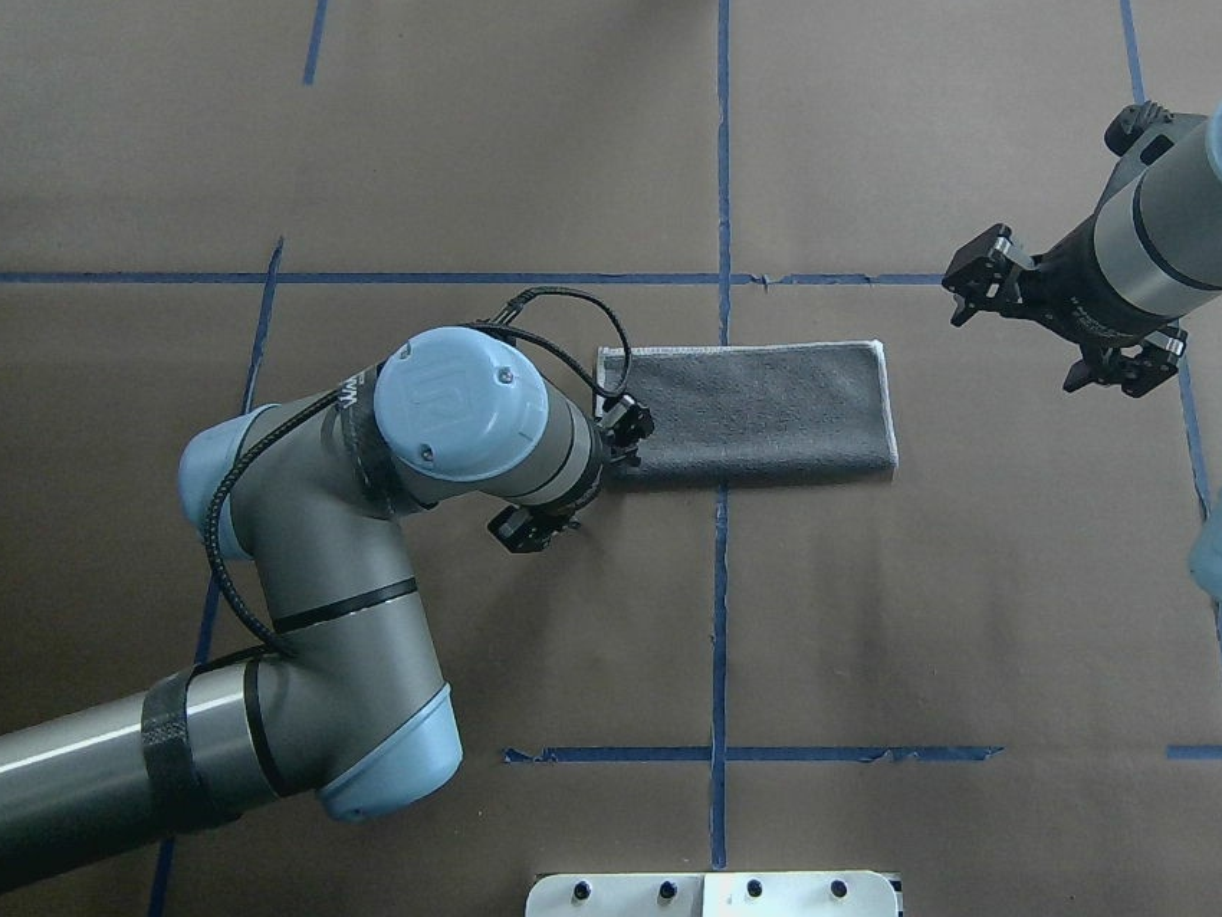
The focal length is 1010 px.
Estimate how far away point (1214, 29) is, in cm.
99.3
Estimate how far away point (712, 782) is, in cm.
75.1
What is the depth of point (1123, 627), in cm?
79.2
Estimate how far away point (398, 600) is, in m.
0.534
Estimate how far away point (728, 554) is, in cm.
81.2
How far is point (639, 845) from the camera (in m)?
0.733
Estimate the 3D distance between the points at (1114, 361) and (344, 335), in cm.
62.8
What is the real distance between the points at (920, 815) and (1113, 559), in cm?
25.6
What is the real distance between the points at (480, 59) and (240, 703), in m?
0.680
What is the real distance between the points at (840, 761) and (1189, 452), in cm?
38.7
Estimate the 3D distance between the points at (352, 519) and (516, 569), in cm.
28.9
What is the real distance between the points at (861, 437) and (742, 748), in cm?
26.1
